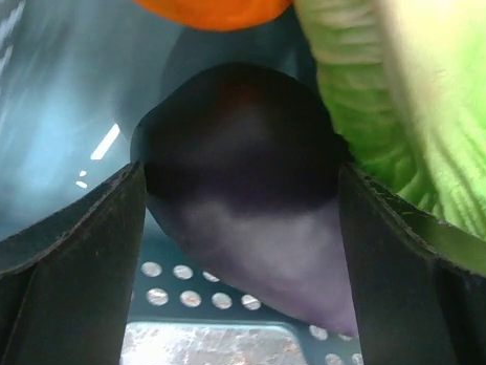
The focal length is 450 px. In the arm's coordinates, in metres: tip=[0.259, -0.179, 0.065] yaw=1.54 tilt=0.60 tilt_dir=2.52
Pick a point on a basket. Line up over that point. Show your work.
Basket: at (60, 62)
Where the gripper would land: (242, 175)
Gap right in the picture: about -0.051 m
Gap up in the picture: about 0.029 m
Picture right, in the arm's axes = (cos(yaw), sin(yaw)) = (cos(1.54), sin(1.54)) = (0.031, 1.000)
Picture up, in the arm's axes = (-sin(yaw), cos(yaw)) = (-1.000, 0.031)
Move = gap right * picture right + gap up * picture up = -0.051 * (0.031, 1.000) + 0.029 * (-1.000, 0.031) = (-0.031, -0.050) m
Target = tip + move = (0.259, -0.179) + (-0.031, -0.050) = (0.228, -0.229) m
Distance to move = sqrt((-0.031)^2 + (-0.050)^2) = 0.059 m
Already lined up (within 0.02 m)? 0.059 >= 0.02, so no
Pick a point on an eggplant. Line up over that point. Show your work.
Eggplant: at (239, 149)
Where the gripper would land: (242, 175)
Gap right in the picture: about -0.003 m
Gap up in the picture: about 0.015 m
Picture right, in the arm's axes = (cos(yaw), sin(yaw)) = (cos(1.54), sin(1.54)) = (0.031, 1.000)
Picture up, in the arm's axes = (-sin(yaw), cos(yaw)) = (-1.000, 0.031)
Move = gap right * picture right + gap up * picture up = -0.003 * (0.031, 1.000) + 0.015 * (-1.000, 0.031) = (-0.015, -0.003) m
Target = tip + move = (0.259, -0.179) + (-0.015, -0.003) = (0.244, -0.182) m
Distance to move = sqrt((-0.015)^2 + (-0.003)^2) = 0.015 m
Already lined up (within 0.02 m)? 0.015 < 0.02, so yes
